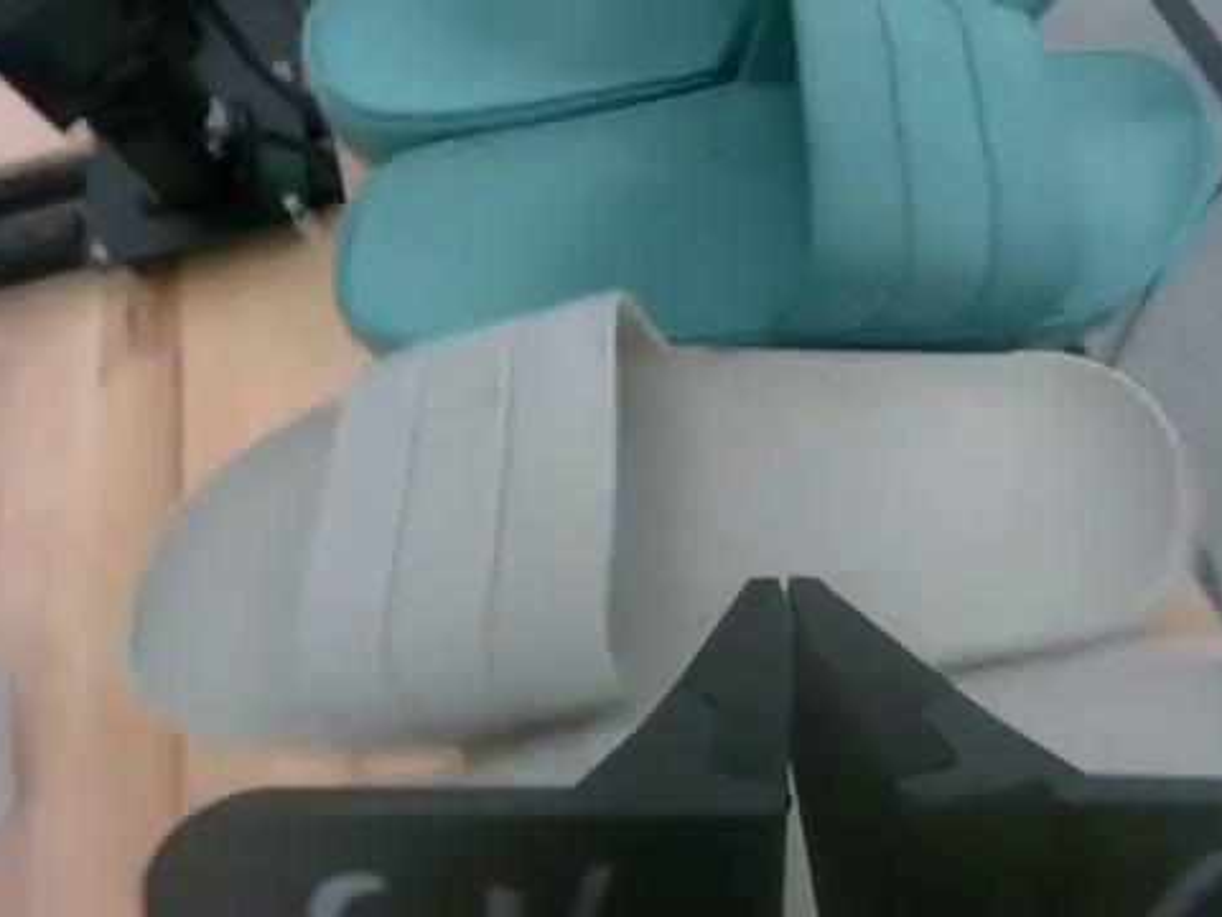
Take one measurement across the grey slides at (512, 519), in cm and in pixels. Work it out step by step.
Physical size ≈ 25.6 cm
Opposite edges: (143, 576), (1167, 420)
Apparent size = √((1167 - 143)² + (576 - 420)²) = 1036 px
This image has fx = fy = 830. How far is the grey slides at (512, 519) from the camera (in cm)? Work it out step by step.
Distance = focal length × physical size / apparent size = 830 × 25.6 / 1036 = 20.5 cm
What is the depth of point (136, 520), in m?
0.41
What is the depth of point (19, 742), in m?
0.37
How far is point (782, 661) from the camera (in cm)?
8.0
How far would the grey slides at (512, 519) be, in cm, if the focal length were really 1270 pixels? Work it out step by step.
Distance = focal length × physical size / apparent size = 1270 × 25.6 / 1036 = 31.4 cm
